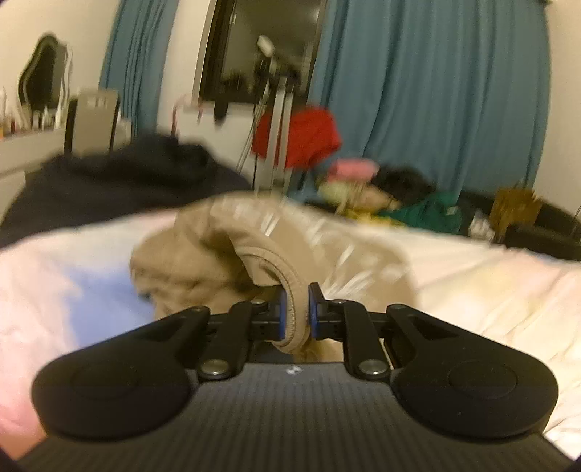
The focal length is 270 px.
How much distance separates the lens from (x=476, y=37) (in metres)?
1.028

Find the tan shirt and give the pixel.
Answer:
(254, 247)

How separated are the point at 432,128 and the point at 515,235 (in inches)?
30.18

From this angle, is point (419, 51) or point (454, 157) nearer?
point (419, 51)

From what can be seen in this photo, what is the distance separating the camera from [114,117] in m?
1.058

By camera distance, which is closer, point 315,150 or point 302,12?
point 315,150

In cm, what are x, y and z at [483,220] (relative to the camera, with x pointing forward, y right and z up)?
(126.3, 106.7, 3.3)

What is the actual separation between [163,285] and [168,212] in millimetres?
257

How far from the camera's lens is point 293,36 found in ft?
4.540

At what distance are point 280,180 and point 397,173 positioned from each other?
56.2 cm

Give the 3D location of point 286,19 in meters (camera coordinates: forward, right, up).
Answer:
(1.345, -0.060, 1.315)

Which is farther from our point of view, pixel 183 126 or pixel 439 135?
pixel 183 126

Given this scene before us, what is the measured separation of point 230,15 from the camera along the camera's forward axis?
135.4 centimetres

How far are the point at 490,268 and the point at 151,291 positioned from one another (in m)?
0.542

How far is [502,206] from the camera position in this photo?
1153mm

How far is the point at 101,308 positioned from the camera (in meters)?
0.221

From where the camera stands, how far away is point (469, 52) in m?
1.094

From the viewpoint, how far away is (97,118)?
0.934 metres
